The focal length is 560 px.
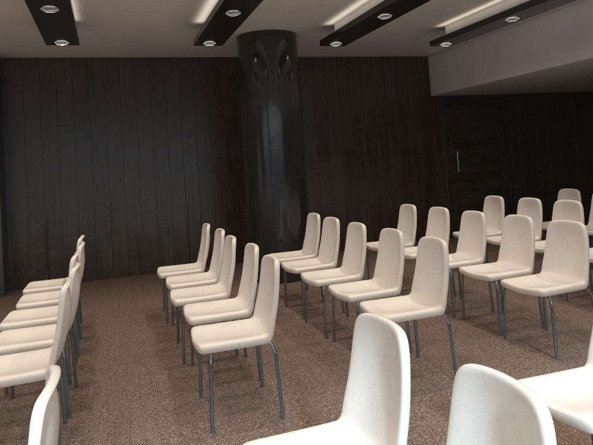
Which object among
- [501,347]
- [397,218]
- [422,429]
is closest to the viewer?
[422,429]

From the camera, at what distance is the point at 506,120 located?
394 inches

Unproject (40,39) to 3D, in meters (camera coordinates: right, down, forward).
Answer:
(-3.08, -2.19, 6.41)

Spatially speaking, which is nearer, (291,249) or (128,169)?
(291,249)

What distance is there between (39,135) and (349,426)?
22.2 ft

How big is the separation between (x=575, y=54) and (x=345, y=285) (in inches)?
169

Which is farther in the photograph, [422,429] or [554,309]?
[554,309]

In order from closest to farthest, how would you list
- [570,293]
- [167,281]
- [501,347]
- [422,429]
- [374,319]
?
[374,319] < [422,429] < [501,347] < [167,281] < [570,293]

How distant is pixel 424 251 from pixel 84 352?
2954mm

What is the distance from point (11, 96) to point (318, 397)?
6135mm

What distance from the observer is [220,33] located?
5.78 meters

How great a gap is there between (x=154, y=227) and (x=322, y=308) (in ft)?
11.3

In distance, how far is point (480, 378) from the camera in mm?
1626

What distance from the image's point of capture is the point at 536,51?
7063mm

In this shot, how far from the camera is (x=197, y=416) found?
3.57 metres

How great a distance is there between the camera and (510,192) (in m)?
10.1

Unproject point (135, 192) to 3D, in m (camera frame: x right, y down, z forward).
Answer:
(-2.33, -0.43, 8.05)

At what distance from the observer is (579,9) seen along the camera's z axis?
632cm

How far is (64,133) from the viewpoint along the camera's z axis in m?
7.66

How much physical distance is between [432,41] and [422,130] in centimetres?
242

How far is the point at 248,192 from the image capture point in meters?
7.11

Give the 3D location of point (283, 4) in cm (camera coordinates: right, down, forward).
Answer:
(-13, -229, 560)

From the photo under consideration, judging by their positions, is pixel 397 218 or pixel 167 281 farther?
pixel 397 218
